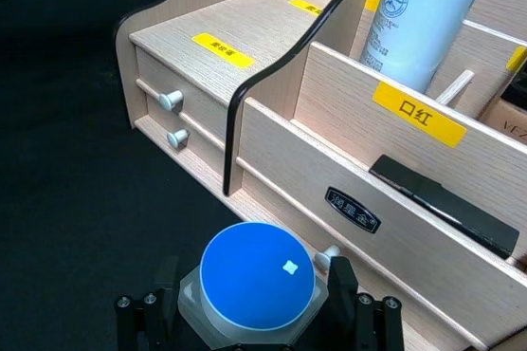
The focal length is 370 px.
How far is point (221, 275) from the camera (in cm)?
17.0
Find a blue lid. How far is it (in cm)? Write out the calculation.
Pixel: (257, 277)
Opposite edges: (200, 276), (314, 276)
Size in the image = 314 − 200 = 114 px
True size ≈ 5.2 cm
Depth = focal length × true size / size in the image = 370 × 5.2 / 114 = 16.9 cm
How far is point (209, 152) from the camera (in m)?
0.27
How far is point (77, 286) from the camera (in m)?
0.22
